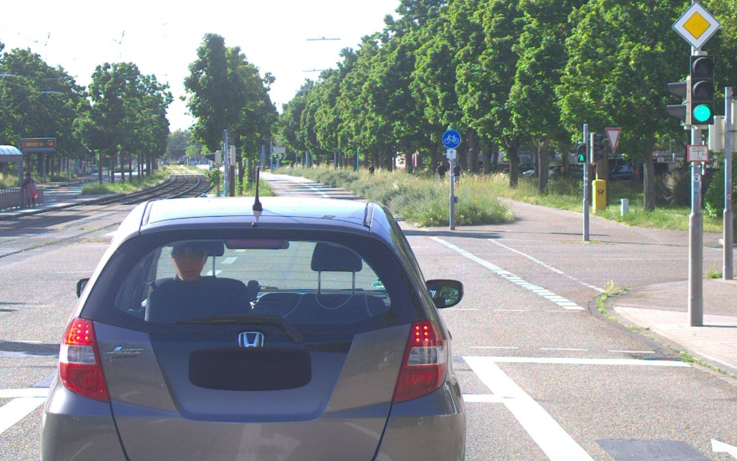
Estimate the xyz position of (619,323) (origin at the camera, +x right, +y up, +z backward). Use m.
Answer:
(3.12, -1.15, -20.10)

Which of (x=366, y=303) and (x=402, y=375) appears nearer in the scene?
(x=402, y=375)

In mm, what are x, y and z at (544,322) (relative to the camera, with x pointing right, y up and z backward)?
(2180, -1131, -20051)

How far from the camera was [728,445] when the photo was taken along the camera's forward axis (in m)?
10.3

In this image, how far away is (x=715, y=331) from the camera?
1872 centimetres

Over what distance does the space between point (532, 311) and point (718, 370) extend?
21.4 ft

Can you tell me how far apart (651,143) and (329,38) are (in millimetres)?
23815

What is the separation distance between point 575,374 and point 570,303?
896 centimetres

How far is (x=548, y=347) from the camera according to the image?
661 inches

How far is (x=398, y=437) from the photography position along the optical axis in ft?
19.6

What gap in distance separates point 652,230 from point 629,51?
7488 millimetres

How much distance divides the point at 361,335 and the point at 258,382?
4.36 feet

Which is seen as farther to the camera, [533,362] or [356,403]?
[533,362]

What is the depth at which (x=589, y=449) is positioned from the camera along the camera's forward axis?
32.8ft

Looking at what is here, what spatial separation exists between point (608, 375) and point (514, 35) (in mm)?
63146

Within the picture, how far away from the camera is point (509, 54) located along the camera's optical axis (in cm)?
7520

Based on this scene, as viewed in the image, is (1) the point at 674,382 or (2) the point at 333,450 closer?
(2) the point at 333,450

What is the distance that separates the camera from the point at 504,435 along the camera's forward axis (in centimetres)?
1059

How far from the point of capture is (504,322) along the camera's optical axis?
65.0 ft

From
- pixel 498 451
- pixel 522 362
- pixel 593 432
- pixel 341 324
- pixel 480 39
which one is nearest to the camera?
pixel 341 324

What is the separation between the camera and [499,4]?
7925 centimetres

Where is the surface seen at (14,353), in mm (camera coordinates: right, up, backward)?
(-3374, -1163, -15337)

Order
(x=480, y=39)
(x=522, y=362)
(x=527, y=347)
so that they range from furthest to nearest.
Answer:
(x=480, y=39)
(x=527, y=347)
(x=522, y=362)
